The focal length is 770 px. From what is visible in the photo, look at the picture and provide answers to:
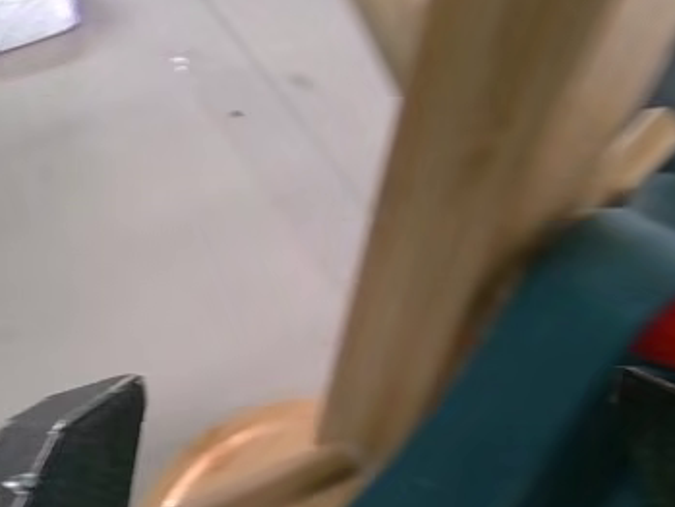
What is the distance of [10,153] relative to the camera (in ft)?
1.118

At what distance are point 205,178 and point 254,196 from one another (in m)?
0.024

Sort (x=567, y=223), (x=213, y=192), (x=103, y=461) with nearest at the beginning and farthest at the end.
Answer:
(x=103, y=461), (x=567, y=223), (x=213, y=192)

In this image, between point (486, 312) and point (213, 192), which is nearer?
point (486, 312)

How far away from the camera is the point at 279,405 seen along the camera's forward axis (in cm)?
26.8

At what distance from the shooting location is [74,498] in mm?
75

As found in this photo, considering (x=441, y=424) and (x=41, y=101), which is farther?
(x=41, y=101)

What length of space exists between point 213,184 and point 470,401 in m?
0.262

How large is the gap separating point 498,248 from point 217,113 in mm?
286

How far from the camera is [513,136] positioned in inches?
4.12

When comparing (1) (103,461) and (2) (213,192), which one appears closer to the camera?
(1) (103,461)

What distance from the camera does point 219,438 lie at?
0.256 m

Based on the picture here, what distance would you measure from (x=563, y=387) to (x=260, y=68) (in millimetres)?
341

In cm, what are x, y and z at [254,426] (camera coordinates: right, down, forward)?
(-2.9, 6.1, 26.2)

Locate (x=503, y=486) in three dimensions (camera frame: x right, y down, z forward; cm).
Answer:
(2.1, 3.0, 9.6)

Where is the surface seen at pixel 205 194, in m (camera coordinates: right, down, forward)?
(-0.059, -0.026, 0.344)

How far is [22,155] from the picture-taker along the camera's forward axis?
1.121 feet

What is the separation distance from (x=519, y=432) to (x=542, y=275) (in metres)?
0.021

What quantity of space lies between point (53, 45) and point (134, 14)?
50 mm

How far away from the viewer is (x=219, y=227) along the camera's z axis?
33.2 centimetres

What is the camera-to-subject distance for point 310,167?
0.366 m

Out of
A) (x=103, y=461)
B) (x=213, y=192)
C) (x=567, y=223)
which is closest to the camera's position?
(x=103, y=461)

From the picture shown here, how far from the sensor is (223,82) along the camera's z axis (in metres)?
0.396
